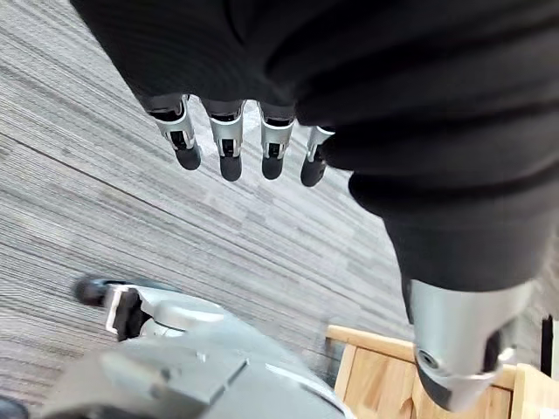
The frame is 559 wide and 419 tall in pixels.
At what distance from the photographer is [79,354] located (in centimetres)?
48.0

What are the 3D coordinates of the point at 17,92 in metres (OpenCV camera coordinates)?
(-0.505, -0.236, 0.483)

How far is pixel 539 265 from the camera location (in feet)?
0.253

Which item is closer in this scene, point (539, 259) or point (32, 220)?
point (539, 259)

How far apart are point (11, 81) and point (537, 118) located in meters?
0.748

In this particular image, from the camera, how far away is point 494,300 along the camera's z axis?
85mm

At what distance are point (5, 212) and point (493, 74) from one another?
67.2 centimetres

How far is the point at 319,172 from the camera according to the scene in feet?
0.632

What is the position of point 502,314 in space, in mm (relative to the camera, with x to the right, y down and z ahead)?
(72, 32, 88)

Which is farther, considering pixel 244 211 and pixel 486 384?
pixel 244 211

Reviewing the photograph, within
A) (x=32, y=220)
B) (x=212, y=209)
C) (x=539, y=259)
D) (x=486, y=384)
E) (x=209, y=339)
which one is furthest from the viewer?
(x=212, y=209)

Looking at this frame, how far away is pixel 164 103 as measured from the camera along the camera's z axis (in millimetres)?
111

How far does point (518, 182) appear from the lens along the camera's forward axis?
0.053 meters

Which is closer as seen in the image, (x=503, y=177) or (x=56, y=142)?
(x=503, y=177)

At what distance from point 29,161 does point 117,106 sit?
0.195m

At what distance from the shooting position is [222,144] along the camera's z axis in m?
0.172

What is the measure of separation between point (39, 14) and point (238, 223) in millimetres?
585

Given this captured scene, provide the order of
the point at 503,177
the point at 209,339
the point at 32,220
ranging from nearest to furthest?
the point at 503,177, the point at 209,339, the point at 32,220

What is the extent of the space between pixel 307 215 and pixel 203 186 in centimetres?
29.8

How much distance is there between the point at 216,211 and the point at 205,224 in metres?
0.041

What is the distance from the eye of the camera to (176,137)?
0.149 m

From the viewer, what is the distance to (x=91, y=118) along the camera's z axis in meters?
0.538

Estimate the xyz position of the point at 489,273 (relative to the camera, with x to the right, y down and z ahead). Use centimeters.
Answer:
(6.0, 1.6, 7.8)
